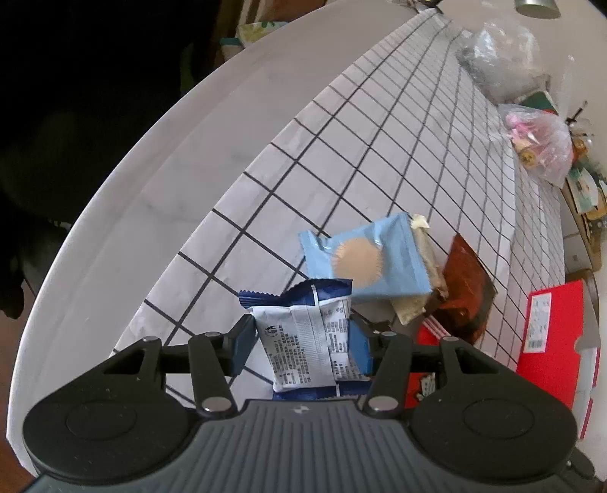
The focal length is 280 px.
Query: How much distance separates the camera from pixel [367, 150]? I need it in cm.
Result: Approximately 26.4 centimetres
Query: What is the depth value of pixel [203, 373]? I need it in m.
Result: Approximately 0.072 metres
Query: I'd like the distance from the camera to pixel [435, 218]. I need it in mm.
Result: Approximately 283 millimetres
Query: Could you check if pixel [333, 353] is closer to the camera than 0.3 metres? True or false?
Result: True
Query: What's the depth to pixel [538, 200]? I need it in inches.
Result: Approximately 19.0 inches
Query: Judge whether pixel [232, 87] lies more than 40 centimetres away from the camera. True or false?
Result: False
